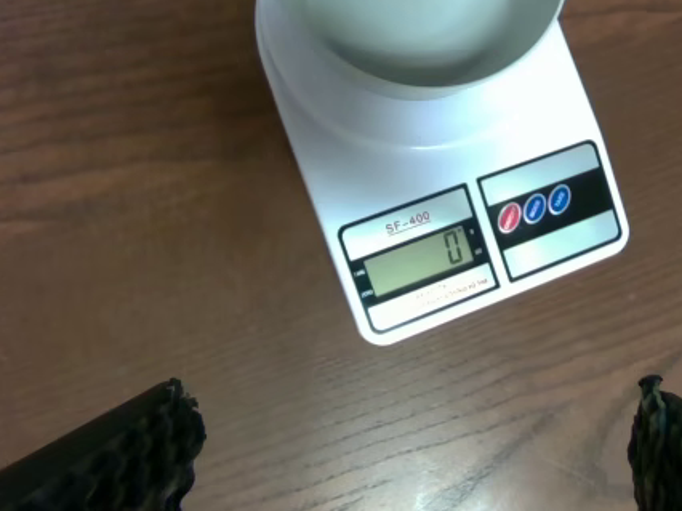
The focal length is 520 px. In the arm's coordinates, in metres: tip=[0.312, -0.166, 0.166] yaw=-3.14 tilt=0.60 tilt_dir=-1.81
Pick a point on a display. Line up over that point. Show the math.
Display: pixel (401, 268)
Going straight down, the gripper lands at: (362, 344)
Error right in the image ≈ 0.017 m
Error up in the image ≈ 0.038 m
Image right, in the arm's axes = (cos(yaw), sin(yaw)) = (cos(-3.14), sin(-3.14)) = (-1.000, -0.002)
Image up, in the arm's axes = (-sin(yaw), cos(yaw)) = (0.002, -1.000)
Move = error right × image right + error up × image up = 0.017 × (-1.000, -0.002) + 0.038 × (0.002, -1.000) = (-0.017, -0.038) m
Target = tip + move = (0.312, -0.166) + (-0.017, -0.038) = (0.295, -0.204) m
Length of the move = √((-0.017)² + (-0.038)²) = 0.042 m
Lined up before moving (within 0.02 m)? 0.042 ≥ 0.02, so no
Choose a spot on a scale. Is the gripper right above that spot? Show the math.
Scale: pixel (460, 181)
Going straight down, the gripper lands at: (362, 344)
Error right in the image ≈ 0.045 m
Error up in the image ≈ 0.081 m
Image right, in the arm's axes = (cos(yaw), sin(yaw)) = (cos(-3.14), sin(-3.14)) = (-1.000, -0.002)
Image up, in the arm's axes = (-sin(yaw), cos(yaw)) = (0.002, -1.000)
Move = error right × image right + error up × image up = 0.045 × (-1.000, -0.002) + 0.081 × (0.002, -1.000) = (-0.045, -0.081) m
Target = tip + move = (0.312, -0.166) + (-0.045, -0.081) = (0.267, -0.247) m
Length of the move = √((-0.045)² + (-0.081)²) = 0.093 m
Lined up (within 0.02 m)? 0.093 ≥ 0.02, so no
